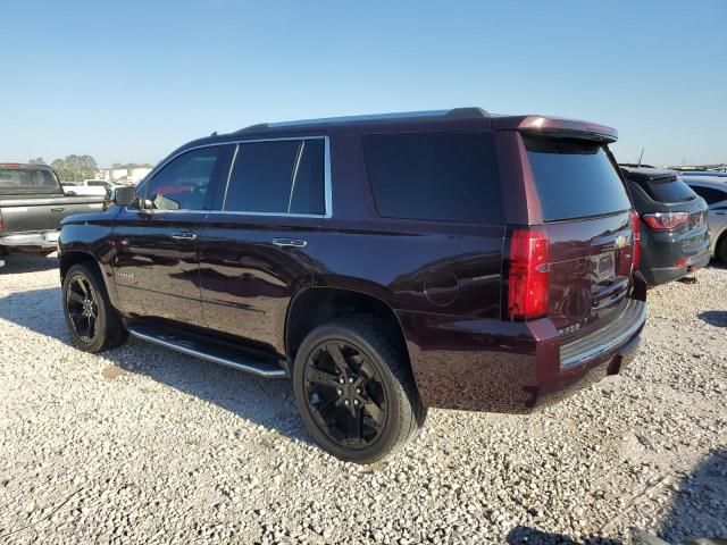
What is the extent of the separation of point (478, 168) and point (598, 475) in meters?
1.81

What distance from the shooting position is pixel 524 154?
8.43 ft

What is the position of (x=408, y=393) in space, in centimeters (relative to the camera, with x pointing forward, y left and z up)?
(291, -24, -66)

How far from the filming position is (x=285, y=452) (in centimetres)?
326

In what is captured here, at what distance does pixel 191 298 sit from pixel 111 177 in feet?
216

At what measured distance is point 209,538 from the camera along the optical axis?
98.2 inches

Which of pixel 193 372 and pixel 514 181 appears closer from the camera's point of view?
pixel 514 181

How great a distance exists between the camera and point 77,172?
204ft

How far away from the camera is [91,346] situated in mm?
5027

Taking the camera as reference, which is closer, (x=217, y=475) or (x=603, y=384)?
(x=217, y=475)

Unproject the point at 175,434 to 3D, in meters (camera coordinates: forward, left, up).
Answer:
(3.48, 1.22, -1.05)

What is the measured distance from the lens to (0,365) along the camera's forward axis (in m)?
4.81

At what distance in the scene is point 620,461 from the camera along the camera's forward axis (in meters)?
3.08

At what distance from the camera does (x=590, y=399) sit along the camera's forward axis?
12.8 ft

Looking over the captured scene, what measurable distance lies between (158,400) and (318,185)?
208 cm

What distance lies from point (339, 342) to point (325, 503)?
0.85 meters

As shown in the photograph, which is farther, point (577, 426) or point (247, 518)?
point (577, 426)

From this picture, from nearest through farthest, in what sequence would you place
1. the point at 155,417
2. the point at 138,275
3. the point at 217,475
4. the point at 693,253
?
the point at 217,475 < the point at 155,417 < the point at 138,275 < the point at 693,253

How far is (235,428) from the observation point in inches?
140

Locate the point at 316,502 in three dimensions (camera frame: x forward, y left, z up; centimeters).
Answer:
(276, 24, -118)

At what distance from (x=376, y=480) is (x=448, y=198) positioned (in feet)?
5.19

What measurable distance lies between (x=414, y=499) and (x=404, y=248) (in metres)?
1.30

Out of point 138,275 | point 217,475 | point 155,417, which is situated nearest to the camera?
point 217,475
